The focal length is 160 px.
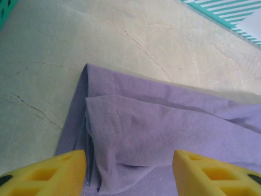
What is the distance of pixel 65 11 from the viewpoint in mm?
147

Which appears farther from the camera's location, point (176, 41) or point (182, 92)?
point (176, 41)

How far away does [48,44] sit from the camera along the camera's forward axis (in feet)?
0.44

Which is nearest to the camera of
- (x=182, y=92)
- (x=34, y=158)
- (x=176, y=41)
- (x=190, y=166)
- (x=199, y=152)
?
(x=190, y=166)

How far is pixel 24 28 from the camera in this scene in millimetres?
130

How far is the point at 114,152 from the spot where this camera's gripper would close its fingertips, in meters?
0.02

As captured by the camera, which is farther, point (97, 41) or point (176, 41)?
point (176, 41)

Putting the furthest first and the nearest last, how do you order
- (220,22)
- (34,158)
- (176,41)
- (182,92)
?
(220,22)
(176,41)
(182,92)
(34,158)

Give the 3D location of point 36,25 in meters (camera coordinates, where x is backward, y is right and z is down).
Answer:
(-0.134, -0.078, -0.062)

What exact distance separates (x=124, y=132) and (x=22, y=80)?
8.7 cm

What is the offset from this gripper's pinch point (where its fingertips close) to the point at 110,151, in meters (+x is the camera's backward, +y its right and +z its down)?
(-0.016, -0.013, 0.001)

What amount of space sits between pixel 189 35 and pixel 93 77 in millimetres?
142

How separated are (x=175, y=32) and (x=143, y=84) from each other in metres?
0.09

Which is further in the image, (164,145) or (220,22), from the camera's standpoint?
(220,22)

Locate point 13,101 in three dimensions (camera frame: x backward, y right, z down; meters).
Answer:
(-0.115, -0.083, 0.002)

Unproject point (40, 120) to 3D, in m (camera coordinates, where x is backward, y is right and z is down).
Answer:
(-0.119, -0.065, 0.016)

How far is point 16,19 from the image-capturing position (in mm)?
130

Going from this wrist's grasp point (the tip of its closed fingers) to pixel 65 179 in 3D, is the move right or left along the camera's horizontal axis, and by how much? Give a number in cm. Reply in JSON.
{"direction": "left", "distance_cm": 2.7}

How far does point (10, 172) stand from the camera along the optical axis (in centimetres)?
6.6

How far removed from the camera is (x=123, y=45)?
16.2 cm

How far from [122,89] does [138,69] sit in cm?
3.2

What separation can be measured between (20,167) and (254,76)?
29.9 cm

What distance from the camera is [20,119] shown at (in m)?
0.11

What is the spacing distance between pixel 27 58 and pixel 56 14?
0.05 m

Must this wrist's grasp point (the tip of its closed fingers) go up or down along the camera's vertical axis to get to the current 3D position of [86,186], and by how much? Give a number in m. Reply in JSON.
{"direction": "down", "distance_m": 0.027}

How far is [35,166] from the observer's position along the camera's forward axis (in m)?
0.07

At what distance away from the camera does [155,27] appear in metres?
0.18
